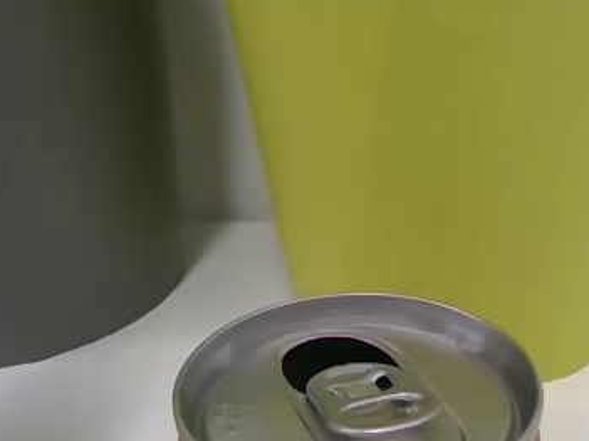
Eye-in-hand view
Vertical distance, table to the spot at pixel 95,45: 133mm
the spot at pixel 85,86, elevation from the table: 118mm
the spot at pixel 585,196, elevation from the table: 80mm
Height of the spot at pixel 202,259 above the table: 0mm
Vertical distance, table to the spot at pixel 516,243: 65mm
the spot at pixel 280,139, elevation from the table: 99mm
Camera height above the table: 164mm
